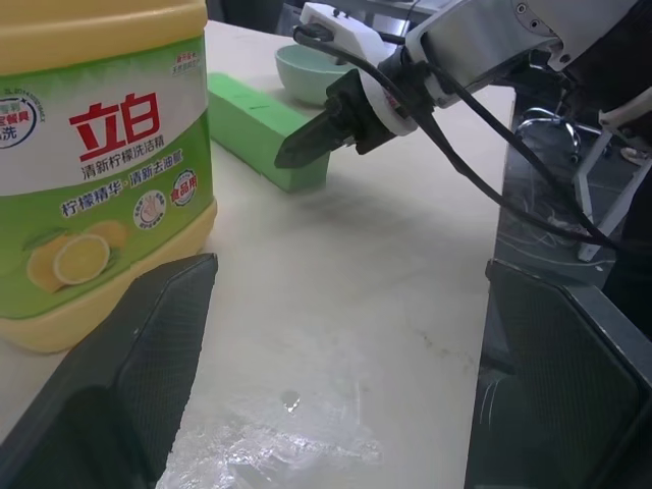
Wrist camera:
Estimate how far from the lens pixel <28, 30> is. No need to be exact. 13 centimetres.
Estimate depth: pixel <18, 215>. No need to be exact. 14 centimetres.
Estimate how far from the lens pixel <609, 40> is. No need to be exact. 22 centimetres.
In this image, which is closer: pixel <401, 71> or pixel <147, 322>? Pixel <147, 322>.
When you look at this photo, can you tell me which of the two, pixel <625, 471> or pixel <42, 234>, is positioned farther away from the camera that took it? Pixel <42, 234>.
